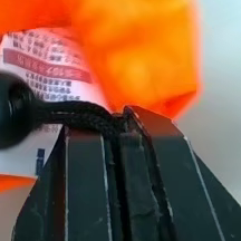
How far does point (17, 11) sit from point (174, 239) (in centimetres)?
8.7

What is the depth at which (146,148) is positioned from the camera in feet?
0.251

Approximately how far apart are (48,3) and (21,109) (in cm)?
5.2

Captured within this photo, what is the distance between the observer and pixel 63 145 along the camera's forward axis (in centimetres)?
7.8

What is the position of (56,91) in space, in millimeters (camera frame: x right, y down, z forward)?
(-15, -7, 105)

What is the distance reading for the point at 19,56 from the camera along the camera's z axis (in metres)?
0.108

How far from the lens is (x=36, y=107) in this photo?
0.089 metres

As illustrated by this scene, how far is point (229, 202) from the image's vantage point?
69 millimetres

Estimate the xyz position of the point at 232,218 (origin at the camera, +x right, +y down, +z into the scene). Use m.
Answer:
(0.016, 0.014, 0.067)

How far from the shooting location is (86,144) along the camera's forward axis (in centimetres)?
7.7

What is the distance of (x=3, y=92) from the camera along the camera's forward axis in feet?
0.278

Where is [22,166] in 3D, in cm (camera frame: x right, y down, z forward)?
(-2.2, 1.0, 9.9)

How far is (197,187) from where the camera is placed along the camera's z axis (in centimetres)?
7.0

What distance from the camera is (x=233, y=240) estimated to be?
64mm
